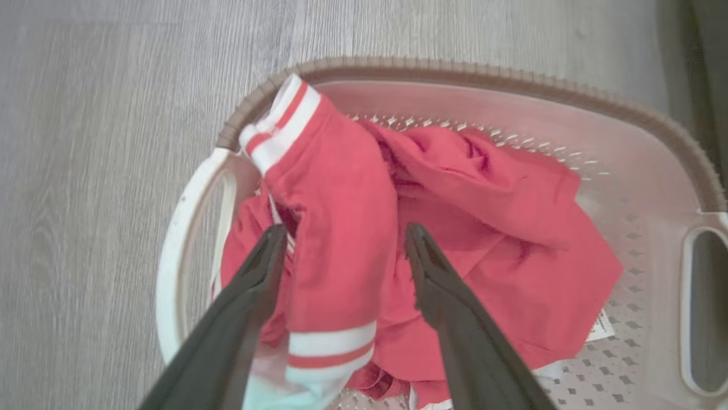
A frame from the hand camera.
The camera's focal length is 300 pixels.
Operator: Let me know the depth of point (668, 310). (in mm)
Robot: 191 mm
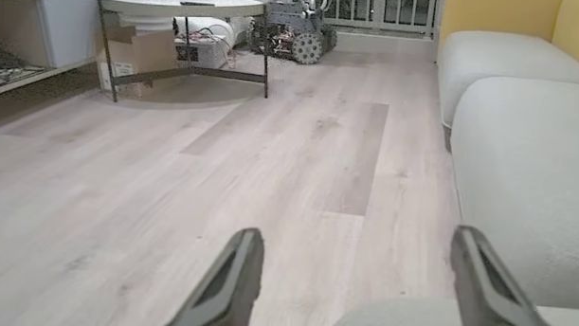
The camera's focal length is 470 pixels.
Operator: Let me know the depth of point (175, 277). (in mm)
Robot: 1152 mm
